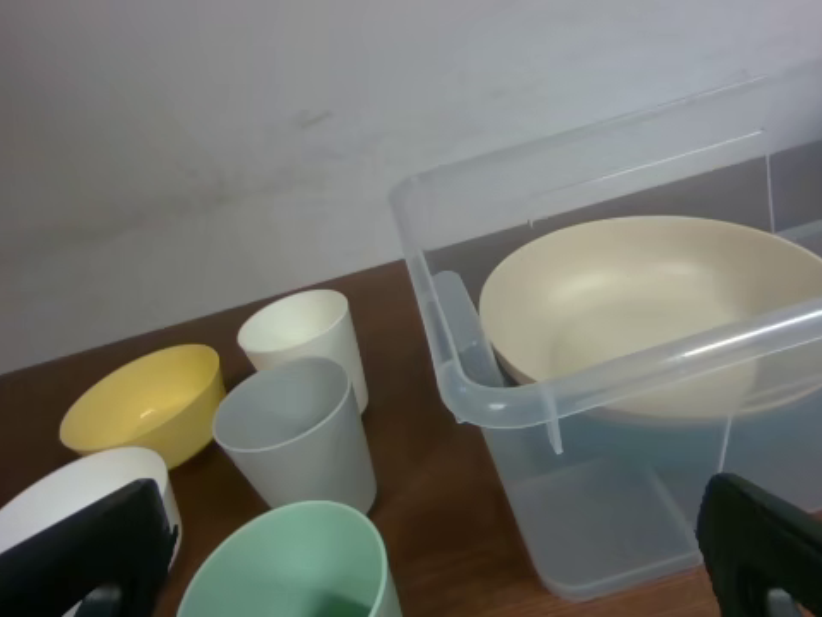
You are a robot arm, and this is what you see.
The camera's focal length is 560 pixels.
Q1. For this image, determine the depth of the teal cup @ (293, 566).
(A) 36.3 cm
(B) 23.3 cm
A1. B

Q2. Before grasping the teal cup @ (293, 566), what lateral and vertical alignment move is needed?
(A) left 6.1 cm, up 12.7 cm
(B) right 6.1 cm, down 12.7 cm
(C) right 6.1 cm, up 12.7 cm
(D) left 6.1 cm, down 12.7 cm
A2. D

